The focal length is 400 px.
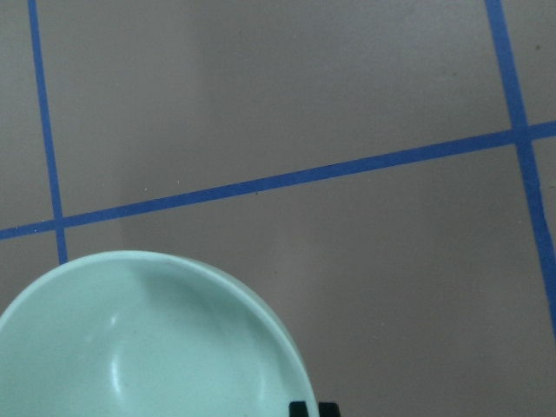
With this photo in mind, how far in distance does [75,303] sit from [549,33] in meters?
0.331

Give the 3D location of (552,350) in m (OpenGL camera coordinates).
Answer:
(0.182, -0.095, -0.264)

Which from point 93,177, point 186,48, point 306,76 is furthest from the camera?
point 93,177

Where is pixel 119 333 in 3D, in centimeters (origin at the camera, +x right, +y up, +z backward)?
(-7.6, -6.0, -19.1)

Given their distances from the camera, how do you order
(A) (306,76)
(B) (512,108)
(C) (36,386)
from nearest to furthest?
(C) (36,386), (B) (512,108), (A) (306,76)

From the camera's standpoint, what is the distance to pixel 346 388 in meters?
0.302

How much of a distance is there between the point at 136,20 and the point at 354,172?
0.788 feet

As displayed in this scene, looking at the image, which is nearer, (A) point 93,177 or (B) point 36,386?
(B) point 36,386

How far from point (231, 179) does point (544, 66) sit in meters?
0.238

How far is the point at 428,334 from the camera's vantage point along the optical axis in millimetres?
286

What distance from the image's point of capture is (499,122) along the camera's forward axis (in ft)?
0.905

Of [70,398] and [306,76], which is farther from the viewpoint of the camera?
[306,76]

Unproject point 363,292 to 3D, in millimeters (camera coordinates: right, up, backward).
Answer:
(64, -64, -300)

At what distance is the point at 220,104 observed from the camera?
1.099 ft

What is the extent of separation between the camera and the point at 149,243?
35.1 centimetres

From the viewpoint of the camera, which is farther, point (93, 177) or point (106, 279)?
point (93, 177)

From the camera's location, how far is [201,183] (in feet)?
1.110

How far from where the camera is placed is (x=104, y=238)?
364mm

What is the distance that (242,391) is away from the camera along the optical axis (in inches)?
7.27

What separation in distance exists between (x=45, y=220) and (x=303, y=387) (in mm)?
327

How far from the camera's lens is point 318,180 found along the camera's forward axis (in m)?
0.310

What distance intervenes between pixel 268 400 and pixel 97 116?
301mm

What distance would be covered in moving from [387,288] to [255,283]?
10.2cm
